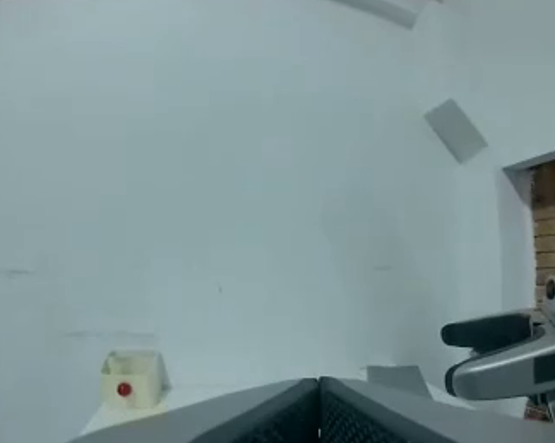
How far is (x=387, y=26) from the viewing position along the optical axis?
95.9 centimetres

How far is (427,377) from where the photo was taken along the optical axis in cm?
72.2

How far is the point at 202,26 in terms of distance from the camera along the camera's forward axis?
780 millimetres

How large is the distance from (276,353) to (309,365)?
105 mm

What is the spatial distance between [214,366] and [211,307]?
0.164 meters

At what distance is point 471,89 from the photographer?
807 mm

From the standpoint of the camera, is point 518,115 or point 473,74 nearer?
point 518,115

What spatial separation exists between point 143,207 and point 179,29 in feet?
1.981

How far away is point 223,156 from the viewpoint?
721 mm

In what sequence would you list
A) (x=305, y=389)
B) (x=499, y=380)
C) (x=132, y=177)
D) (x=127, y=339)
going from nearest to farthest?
1. (x=305, y=389)
2. (x=499, y=380)
3. (x=127, y=339)
4. (x=132, y=177)

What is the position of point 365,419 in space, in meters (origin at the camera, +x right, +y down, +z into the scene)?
(0.027, 0.065, 0.067)

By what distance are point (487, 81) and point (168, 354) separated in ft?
4.609

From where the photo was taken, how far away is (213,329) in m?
0.640

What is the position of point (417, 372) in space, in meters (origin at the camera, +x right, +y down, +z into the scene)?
(0.395, 0.433, 0.597)

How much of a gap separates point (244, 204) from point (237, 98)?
0.328 metres

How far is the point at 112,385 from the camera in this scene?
0.476 m

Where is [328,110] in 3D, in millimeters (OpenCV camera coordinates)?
(156, -367, 811)

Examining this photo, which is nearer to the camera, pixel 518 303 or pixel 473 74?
pixel 518 303

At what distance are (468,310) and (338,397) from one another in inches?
40.47

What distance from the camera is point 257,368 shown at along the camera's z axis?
63.9cm

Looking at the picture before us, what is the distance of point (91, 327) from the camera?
58.6cm

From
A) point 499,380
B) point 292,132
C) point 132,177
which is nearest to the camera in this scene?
point 499,380

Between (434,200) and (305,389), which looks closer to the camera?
(305,389)
